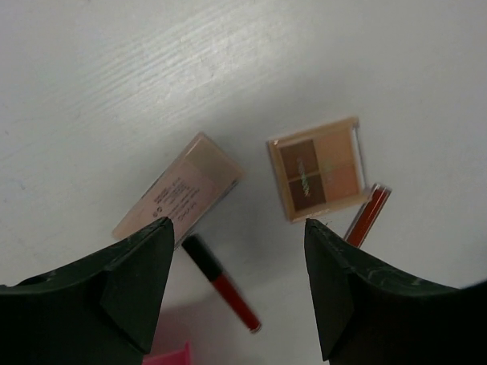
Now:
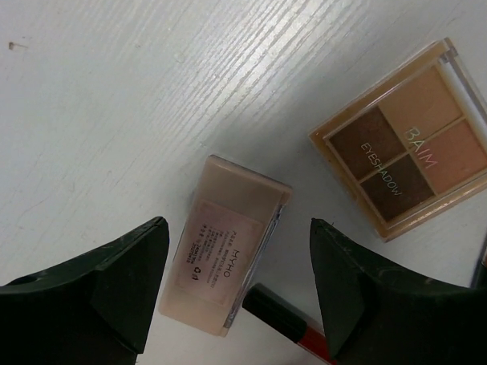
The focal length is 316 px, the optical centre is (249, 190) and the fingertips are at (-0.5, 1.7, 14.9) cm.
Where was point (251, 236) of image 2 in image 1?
[209, 195]
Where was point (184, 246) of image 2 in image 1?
[156, 188]
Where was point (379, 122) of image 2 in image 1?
[310, 149]
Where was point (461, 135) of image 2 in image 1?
[349, 173]
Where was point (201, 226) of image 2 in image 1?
[176, 178]
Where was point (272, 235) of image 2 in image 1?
[223, 199]
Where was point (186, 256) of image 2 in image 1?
[155, 196]
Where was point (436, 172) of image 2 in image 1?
[330, 189]
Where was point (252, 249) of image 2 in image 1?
[206, 204]
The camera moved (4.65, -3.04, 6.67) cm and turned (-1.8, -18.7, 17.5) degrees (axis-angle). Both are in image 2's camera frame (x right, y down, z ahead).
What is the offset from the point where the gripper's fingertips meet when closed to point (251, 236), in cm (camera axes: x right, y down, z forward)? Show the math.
In image 1: (209, 195)
Lens distortion: small
Without the rotation = (209, 195) rotated by (1.8, 18.7, -17.5) degrees = (313, 181)
Parallax in x = 313 - 251 = 62 px
Pixels from centre = 313 - 249 = 64 px
Depth = (focal length * move right - pixels from centre * move ahead) / parallax = (316 * 4.65 - 64 * 6.67) / 62 = (1469.4 - 426.88) / 62 = 1042.52 / 62 = 16.8 cm
Right of the camera = (x - centre x) * depth / focal length = (251 - 249) * 16.8 / 316 = 0.1 cm
Down from the camera = (y - centre y) * depth / focal length = (236 - 190) * 16.8 / 316 = 2.4 cm
Offset = (right, down, depth) - fingertips = (0.1, 2.4, 16.8) - (-0.5, 1.7, 14.9) = (0.6, 0.7, 1.9) cm
Between the fingers? no
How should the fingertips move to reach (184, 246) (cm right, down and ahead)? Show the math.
In image 1: (156, 188)
Lens distortion: small
Without the rotation = (156, 188) rotated by (1.8, 18.7, -17.5) degrees = (262, 190)
Parallax in x = 262 - 184 = 78 px
Pixels from centre = 262 - 249 = 13 px
Depth = (focal length * move right - pixels from centre * move ahead) / parallax = (316 * 4.65 - 13 * 6.67) / 78 = (1469.4 - 86.71) / 78 = 1382.69 / 78 = 17.7 cm
Right of the camera = (x - centre x) * depth / focal length = (184 - 249) * 17.7 / 316 = -3.6 cm
Down from the camera = (y - centre y) * depth / focal length = (246 - 190) * 17.7 / 316 = 3.1 cm
Offset = (right, down, depth) - fingertips = (-3.6, 3.1, 17.7) - (-0.5, 1.7, 14.9) = (-3.1, 1.4, 2.8) cm
Between the fingers? no
